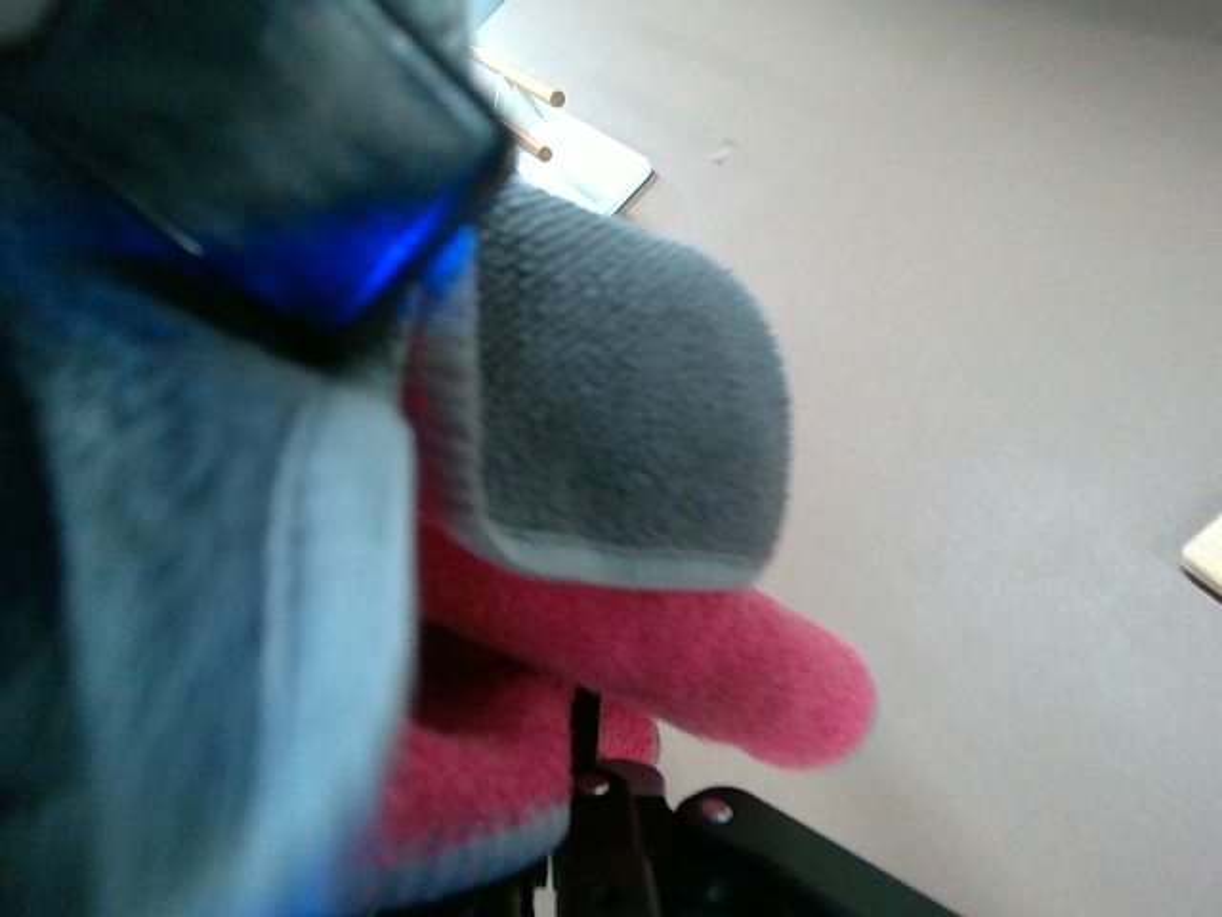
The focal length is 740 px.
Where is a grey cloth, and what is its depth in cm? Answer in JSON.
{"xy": [608, 440], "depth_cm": 10.2}
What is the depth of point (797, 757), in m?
0.136
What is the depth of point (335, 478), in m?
0.076
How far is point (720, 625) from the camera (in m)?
0.123
